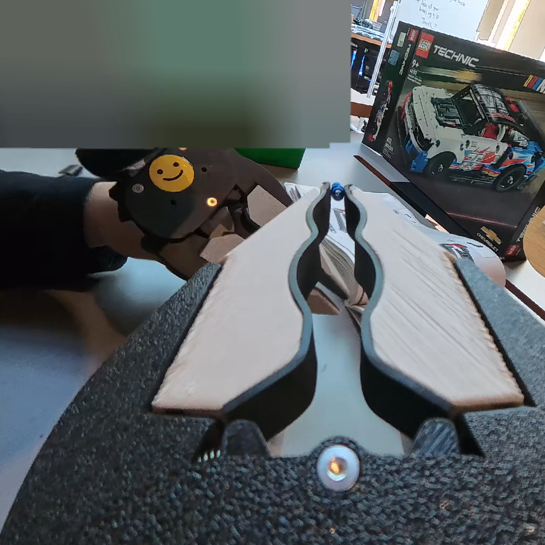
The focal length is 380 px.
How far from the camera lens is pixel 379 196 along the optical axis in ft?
1.94

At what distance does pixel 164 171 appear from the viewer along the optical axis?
244 millimetres

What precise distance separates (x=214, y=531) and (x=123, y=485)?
0.02m

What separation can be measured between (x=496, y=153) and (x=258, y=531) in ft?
1.95

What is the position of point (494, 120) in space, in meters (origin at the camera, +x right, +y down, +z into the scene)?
(0.334, -0.232, 0.491)

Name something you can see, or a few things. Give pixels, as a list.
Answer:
- booklet (388,207)
- small blue pin (337,191)

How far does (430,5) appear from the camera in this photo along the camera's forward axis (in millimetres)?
2655

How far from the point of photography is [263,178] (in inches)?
10.39

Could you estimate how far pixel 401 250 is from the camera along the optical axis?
0.312ft

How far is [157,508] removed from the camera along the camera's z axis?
5.5cm

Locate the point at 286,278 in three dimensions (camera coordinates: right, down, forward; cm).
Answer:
(0.4, 0.0, 9.2)

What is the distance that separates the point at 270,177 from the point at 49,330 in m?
0.19

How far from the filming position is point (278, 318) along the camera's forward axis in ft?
0.27

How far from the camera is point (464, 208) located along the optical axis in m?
0.56
